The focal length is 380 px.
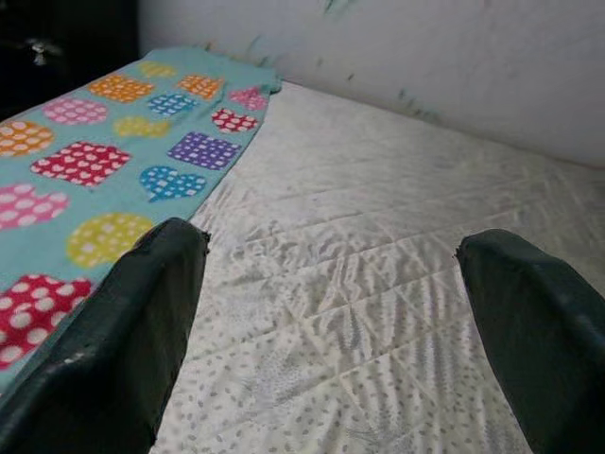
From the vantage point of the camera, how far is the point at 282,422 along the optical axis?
0.447m

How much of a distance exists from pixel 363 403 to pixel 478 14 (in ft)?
3.846

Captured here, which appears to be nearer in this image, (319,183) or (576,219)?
(319,183)

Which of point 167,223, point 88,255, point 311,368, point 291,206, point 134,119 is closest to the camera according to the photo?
point 167,223

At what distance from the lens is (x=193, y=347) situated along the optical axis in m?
0.500

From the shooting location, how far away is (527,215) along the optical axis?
3.136 feet

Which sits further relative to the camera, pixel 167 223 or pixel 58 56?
pixel 58 56

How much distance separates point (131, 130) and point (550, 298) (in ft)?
3.112

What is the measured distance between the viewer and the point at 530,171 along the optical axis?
1169 mm

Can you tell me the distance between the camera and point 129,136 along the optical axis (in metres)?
0.859

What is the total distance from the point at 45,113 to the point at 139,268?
39.08 inches

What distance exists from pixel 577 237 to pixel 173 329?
108.5 cm

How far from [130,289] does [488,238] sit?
0.258 ft

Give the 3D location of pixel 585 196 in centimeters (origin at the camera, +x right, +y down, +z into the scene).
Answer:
(82.4, -7.9, 111.4)

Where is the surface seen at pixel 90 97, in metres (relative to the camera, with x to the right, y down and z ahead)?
(-0.524, -0.312, 0.953)

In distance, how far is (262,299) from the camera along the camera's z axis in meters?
0.583

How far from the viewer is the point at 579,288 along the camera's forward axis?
0.067 metres

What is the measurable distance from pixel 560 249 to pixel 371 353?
0.596 meters

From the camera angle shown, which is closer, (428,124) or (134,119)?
(134,119)

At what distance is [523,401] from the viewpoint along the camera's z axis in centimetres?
7.6

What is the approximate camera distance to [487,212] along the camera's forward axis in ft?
3.037

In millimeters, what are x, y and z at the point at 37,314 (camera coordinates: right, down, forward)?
(-327, 113, 477)

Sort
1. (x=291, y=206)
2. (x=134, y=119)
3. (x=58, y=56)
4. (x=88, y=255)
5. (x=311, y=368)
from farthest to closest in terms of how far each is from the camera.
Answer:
(x=58, y=56) → (x=134, y=119) → (x=291, y=206) → (x=88, y=255) → (x=311, y=368)
